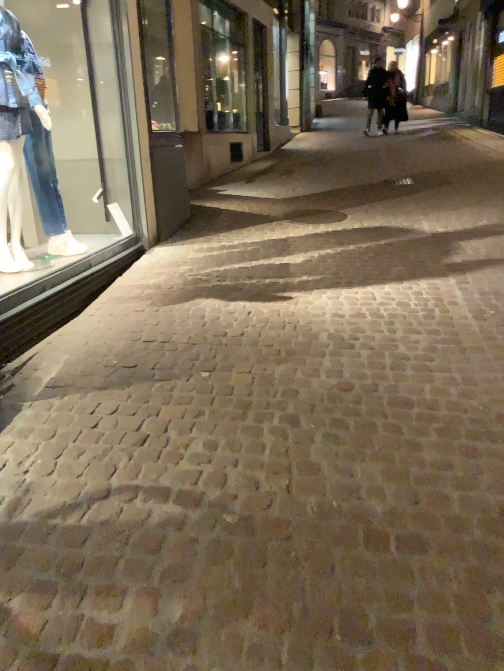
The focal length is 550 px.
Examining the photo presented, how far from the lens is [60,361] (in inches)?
117

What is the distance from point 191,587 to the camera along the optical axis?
5.20 ft

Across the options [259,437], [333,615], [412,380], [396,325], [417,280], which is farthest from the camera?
[417,280]

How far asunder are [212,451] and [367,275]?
7.78 feet

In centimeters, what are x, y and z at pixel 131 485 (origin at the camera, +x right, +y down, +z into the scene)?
(-43, 57, 201)

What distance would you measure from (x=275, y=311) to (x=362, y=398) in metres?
1.13

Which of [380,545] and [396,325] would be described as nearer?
[380,545]

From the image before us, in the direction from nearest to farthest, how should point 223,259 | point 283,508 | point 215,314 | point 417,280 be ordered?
1. point 283,508
2. point 215,314
3. point 417,280
4. point 223,259

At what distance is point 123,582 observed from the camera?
1.61m

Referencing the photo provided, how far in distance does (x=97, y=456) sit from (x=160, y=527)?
51 cm

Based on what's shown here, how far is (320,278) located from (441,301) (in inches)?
36.2

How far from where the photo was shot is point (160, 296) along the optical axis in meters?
3.83

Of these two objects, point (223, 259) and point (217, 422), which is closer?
point (217, 422)

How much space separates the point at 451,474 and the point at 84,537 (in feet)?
4.25

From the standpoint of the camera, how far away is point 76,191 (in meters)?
4.27

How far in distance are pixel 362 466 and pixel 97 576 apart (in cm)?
100

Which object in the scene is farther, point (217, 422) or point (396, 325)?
point (396, 325)

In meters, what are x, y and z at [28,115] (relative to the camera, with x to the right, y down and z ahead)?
(-1.38, -1.32, 3.45)

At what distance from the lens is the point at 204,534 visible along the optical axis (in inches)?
69.7

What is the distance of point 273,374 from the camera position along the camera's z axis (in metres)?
2.75

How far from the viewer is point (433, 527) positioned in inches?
69.9

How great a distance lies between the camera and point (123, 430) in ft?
7.72

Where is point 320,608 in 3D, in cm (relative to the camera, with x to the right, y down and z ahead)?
(19, 76, 150)
